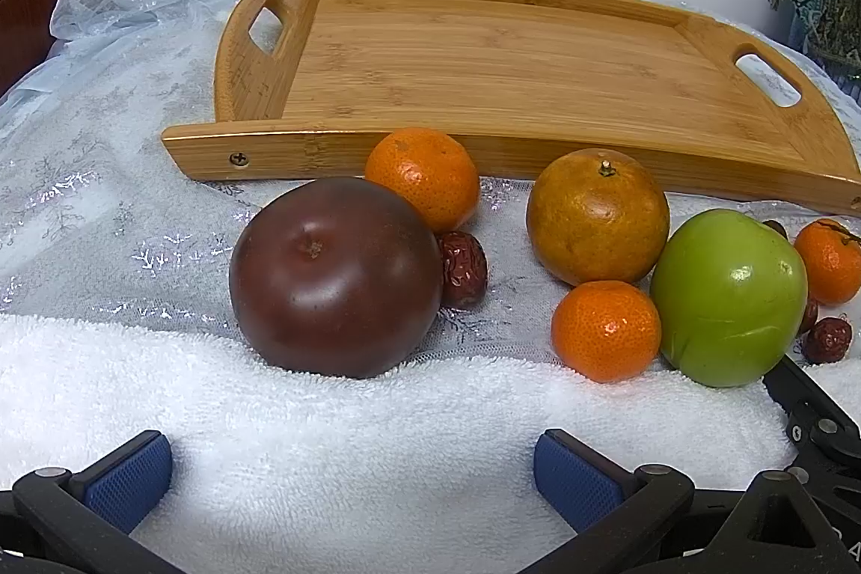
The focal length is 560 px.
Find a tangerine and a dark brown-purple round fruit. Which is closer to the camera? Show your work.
Tangerine: pixel (427, 168), depth ≈ 19.1 cm
Dark brown-purple round fruit: pixel (336, 289), depth ≈ 15.3 cm
Depths: 15.3 < 19.1
Closer: dark brown-purple round fruit
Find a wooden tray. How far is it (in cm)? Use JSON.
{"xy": [531, 72], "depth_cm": 29.4}
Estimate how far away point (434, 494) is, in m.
0.14
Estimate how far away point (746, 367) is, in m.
0.15
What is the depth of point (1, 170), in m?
0.27
